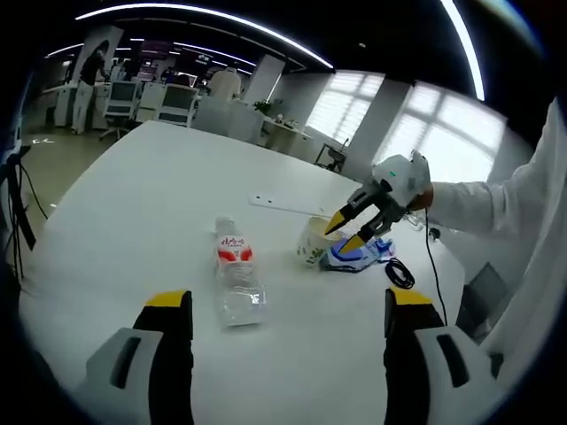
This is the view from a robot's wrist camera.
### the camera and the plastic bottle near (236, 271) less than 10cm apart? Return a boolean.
false

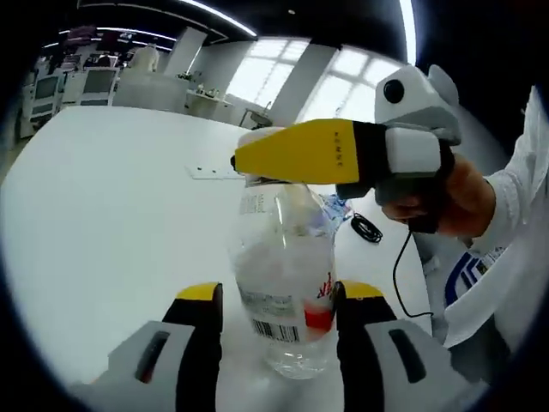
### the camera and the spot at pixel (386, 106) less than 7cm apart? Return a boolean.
false

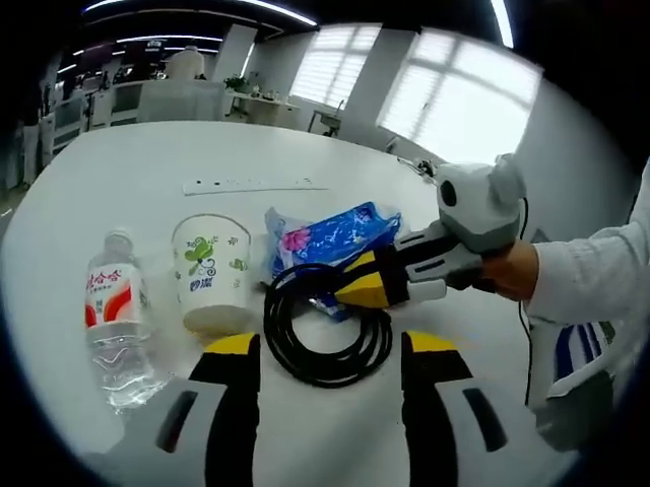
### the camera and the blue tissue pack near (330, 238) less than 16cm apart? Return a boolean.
false

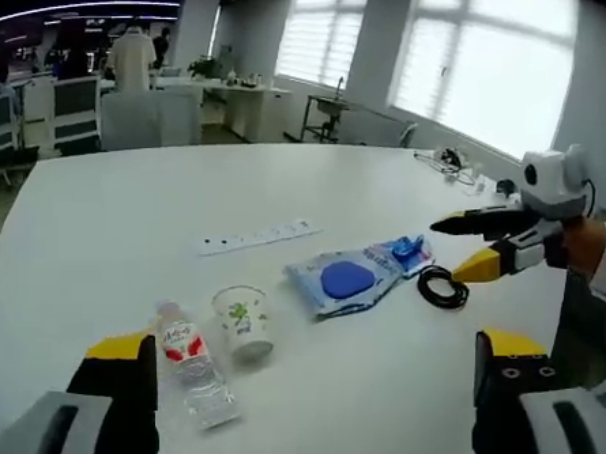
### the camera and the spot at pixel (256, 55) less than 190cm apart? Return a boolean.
false

